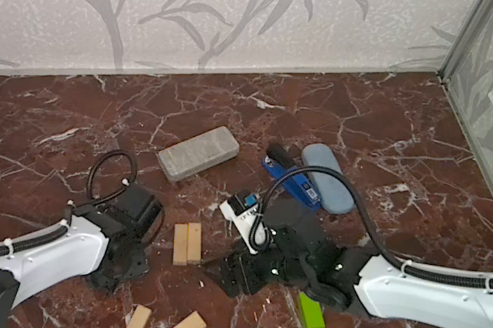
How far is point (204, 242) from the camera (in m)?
0.957
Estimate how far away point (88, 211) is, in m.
0.685
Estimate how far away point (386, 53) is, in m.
1.259
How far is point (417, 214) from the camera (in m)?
1.003
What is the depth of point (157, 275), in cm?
92.2
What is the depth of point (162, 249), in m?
0.950
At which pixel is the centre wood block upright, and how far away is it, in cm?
(180, 237), 95.3 cm
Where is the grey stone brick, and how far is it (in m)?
(180, 161), 1.039 m
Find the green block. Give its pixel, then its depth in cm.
(313, 322), 83.7 cm
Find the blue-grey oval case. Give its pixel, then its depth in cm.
(338, 196), 99.7 cm
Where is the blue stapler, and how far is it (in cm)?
(300, 185), 99.3 cm
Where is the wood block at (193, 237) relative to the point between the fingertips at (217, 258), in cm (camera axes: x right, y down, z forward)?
-3.8, -1.4, 9.7
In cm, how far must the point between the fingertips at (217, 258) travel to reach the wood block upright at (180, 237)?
11.4
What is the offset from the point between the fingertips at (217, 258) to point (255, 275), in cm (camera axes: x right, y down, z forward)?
5.2, 0.1, -8.8
